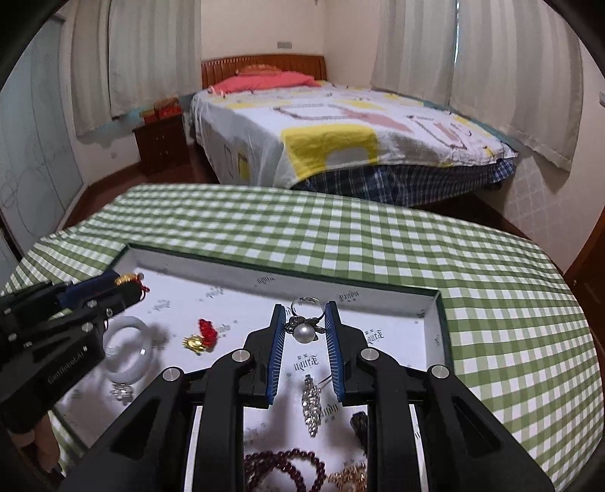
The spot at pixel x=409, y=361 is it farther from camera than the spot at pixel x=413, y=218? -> nope
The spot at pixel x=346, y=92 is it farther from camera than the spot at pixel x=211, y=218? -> yep
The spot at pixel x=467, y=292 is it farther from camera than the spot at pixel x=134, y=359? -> yep
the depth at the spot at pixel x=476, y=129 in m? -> about 0.887 m
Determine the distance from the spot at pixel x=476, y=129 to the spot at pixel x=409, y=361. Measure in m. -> about 1.371 m
